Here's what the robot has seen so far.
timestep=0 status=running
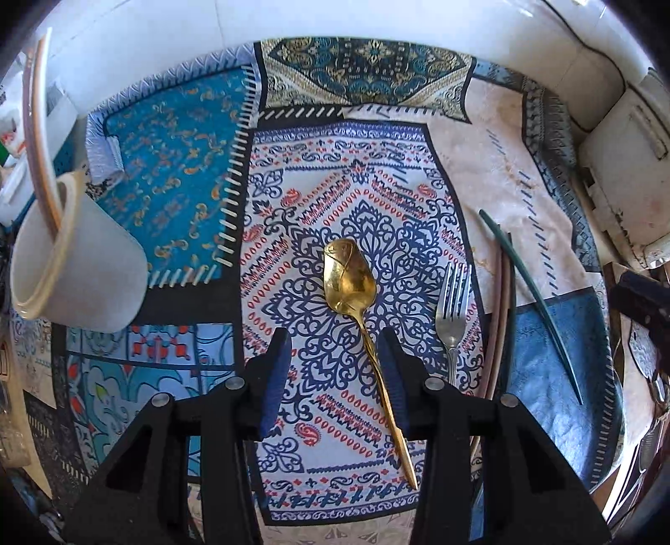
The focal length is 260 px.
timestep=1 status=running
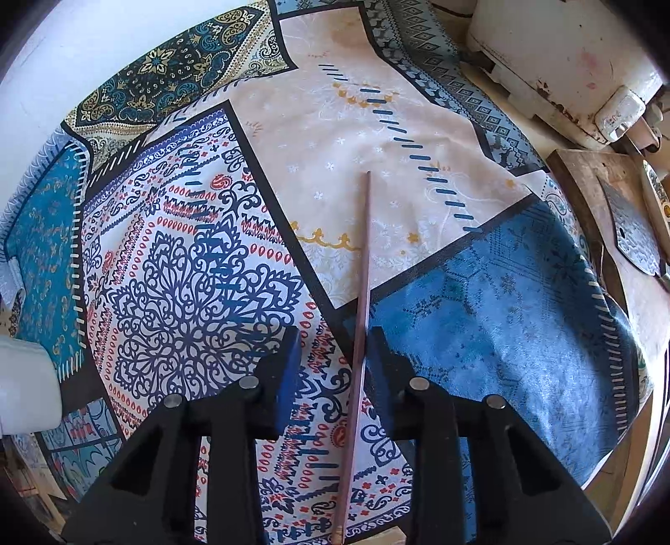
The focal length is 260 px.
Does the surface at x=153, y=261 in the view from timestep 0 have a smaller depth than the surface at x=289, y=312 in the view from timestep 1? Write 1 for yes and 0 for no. 0
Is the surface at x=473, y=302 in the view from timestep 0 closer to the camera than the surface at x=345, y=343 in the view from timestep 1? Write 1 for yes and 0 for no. 0
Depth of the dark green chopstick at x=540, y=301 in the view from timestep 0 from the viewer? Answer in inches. Roughly 6.7 inches.
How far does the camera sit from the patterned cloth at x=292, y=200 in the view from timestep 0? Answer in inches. Roughly 7.4 inches.
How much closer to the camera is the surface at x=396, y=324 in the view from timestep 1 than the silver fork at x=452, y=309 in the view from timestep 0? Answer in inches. 1.5 inches.
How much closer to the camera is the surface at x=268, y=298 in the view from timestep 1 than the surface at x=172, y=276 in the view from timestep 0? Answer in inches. 1.1 inches.
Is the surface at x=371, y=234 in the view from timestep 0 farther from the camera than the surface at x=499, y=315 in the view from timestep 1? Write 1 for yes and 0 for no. 1
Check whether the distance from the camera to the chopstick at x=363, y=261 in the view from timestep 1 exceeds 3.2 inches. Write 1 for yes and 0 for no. 1
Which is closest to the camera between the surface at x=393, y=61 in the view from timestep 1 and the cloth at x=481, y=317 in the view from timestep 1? The cloth at x=481, y=317 in the view from timestep 1.
